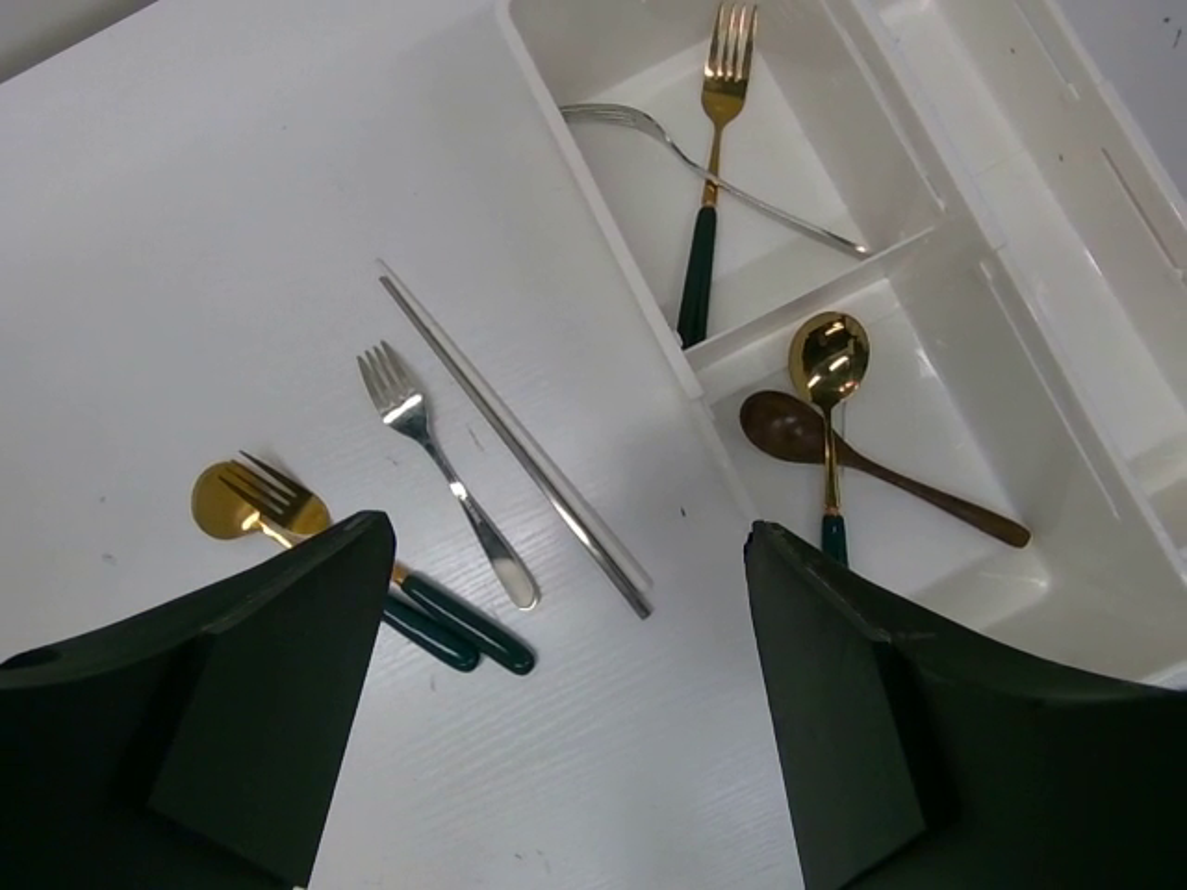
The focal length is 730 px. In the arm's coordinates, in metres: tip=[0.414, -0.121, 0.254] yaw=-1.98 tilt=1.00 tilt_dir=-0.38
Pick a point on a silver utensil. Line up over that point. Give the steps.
Silver utensil: at (599, 542)
Going straight down, the gripper lands at: (607, 533)
Error right in the picture ~ -0.004 m
Error up in the picture ~ -0.005 m
Picture right, in the arm's axes = (cos(yaw), sin(yaw)) = (cos(-1.98), sin(-1.98)) = (-0.398, -0.917)
Picture up, in the arm's axes = (-sin(yaw), cos(yaw)) = (0.917, -0.398)
Move = error right * picture right + error up * picture up = -0.004 * (-0.398, -0.917) + (-0.005) * (0.917, -0.398) = (-0.003, 0.006) m
New position = tip + move = (0.414, -0.121) + (-0.003, 0.006) = (0.411, -0.115) m
Distance to move = sqrt((-0.003)**2 + 0.006**2) = 0.007 m
Lined up before the move (within 0.02 m)? 0.007 < 0.02, so yes
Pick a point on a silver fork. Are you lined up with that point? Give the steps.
Silver fork: at (401, 406)
Going straight down, the gripper lands at: (607, 533)
Error right in the picture ~ -0.108 m
Error up in the picture ~ 0.065 m
Picture right, in the arm's axes = (cos(yaw), sin(yaw)) = (cos(-1.98), sin(-1.98)) = (-0.398, -0.917)
Picture up, in the arm's axes = (-sin(yaw), cos(yaw)) = (0.917, -0.398)
Move = error right * picture right + error up * picture up = -0.108 * (-0.398, -0.917) + 0.065 * (0.917, -0.398) = (0.103, 0.073) m
New position = tip + move = (0.414, -0.121) + (0.103, 0.073) = (0.517, -0.048) m
Distance to move = sqrt(0.103**2 + 0.073**2) = 0.126 m
Lined up (within 0.02 m)? 0.126 >= 0.02, so no
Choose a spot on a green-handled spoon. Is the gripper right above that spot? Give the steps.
Green-handled spoon: at (829, 347)
Going straight down, the gripper lands at: (607, 533)
Error right in the picture ~ 0.109 m
Error up in the picture ~ 0.089 m
Picture right, in the arm's axes = (cos(yaw), sin(yaw)) = (cos(-1.98), sin(-1.98)) = (-0.398, -0.917)
Picture up, in the arm's axes = (-sin(yaw), cos(yaw)) = (0.917, -0.398)
Move = error right * picture right + error up * picture up = 0.109 * (-0.398, -0.917) + 0.089 * (0.917, -0.398) = (0.038, -0.135) m
New position = tip + move = (0.414, -0.121) + (0.038, -0.135) = (0.452, -0.256) m
Distance to move = sqrt(0.038**2 + (-0.135)**2) = 0.140 m
Lined up (within 0.02 m)? 0.140 >= 0.02, so no
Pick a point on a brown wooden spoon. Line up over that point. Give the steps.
Brown wooden spoon: at (781, 425)
Going straight down, the gripper lands at: (607, 533)
Error right in the picture ~ 0.088 m
Error up in the picture ~ 0.053 m
Picture right, in the arm's axes = (cos(yaw), sin(yaw)) = (cos(-1.98), sin(-1.98)) = (-0.398, -0.917)
Picture up, in the arm's axes = (-sin(yaw), cos(yaw)) = (0.917, -0.398)
Move = error right * picture right + error up * picture up = 0.088 * (-0.398, -0.917) + 0.053 * (0.917, -0.398) = (0.014, -0.102) m
New position = tip + move = (0.414, -0.121) + (0.014, -0.102) = (0.428, -0.223) m
Distance to move = sqrt(0.014**2 + (-0.102)**2) = 0.103 m
Lined up before the move (within 0.02 m)? 0.103 >= 0.02, so no
